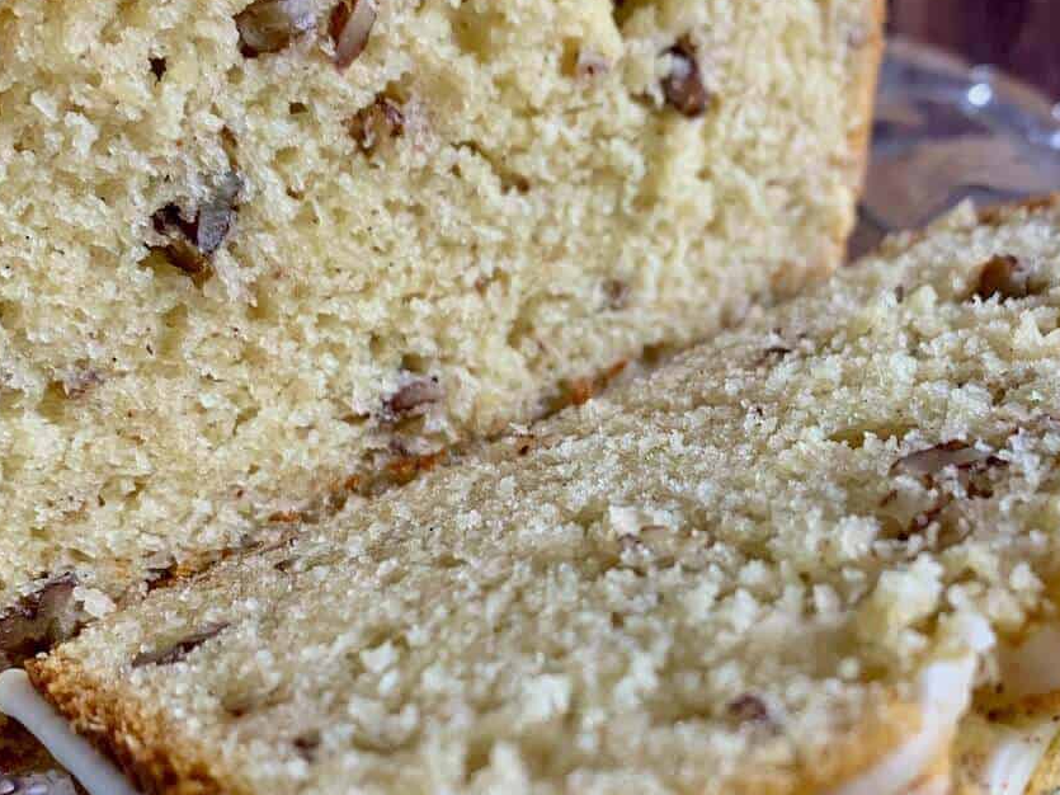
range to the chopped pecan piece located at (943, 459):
0.26m
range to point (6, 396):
0.28m
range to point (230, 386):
0.29m
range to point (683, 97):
0.32m
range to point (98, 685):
0.26m
